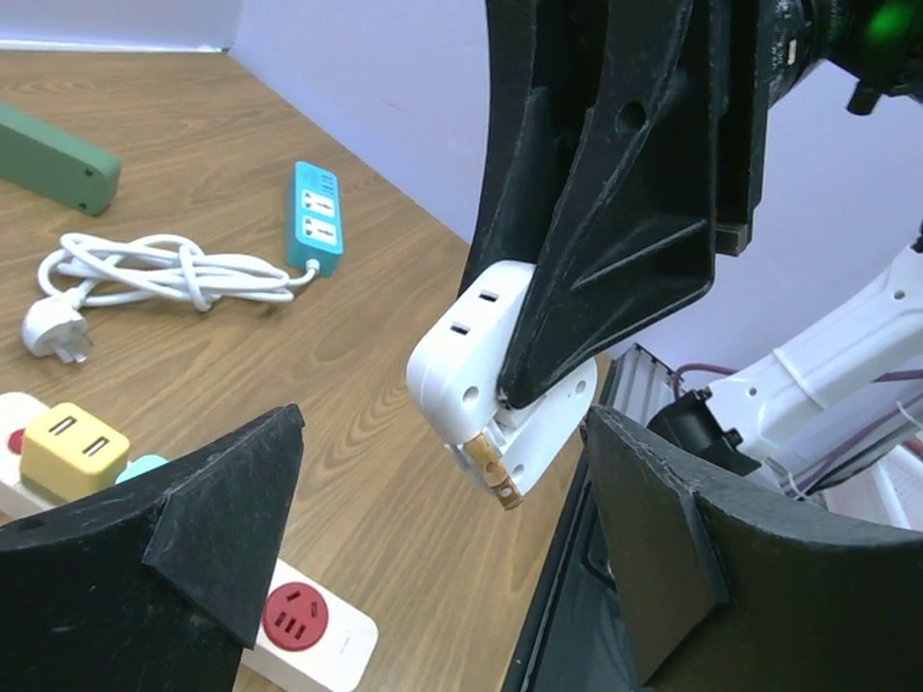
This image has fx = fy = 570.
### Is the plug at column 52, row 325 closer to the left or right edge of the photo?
Left

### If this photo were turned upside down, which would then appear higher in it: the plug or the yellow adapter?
The yellow adapter

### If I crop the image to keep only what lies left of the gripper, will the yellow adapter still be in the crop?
Yes

